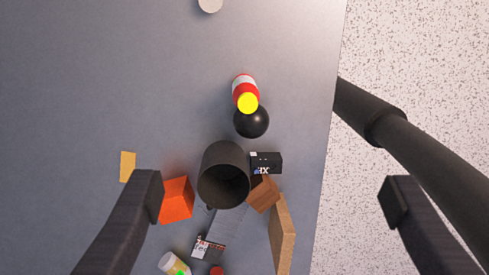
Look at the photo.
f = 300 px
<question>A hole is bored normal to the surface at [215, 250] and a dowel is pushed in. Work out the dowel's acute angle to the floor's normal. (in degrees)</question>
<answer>0 deg</answer>
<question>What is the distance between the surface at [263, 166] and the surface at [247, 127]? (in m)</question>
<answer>0.104 m</answer>
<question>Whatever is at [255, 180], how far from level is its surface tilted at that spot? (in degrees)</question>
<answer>90 deg</answer>
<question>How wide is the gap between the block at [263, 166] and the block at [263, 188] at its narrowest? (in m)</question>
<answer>0.006 m</answer>
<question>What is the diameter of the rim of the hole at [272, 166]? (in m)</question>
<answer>0.016 m</answer>
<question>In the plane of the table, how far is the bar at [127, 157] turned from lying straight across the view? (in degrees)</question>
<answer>79 deg</answer>
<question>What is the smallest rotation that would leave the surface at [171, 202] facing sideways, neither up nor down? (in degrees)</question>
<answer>88 deg</answer>
